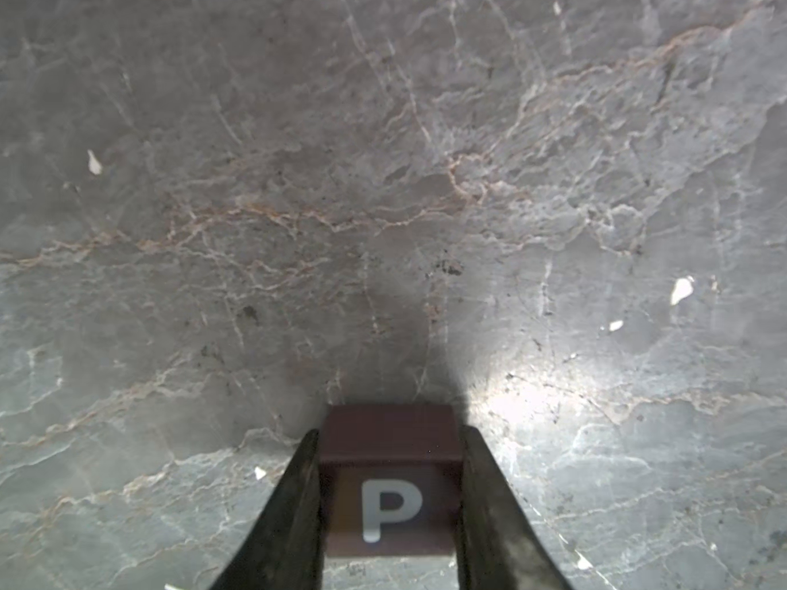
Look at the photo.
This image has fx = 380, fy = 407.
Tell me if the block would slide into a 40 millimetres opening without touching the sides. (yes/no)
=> Yes.
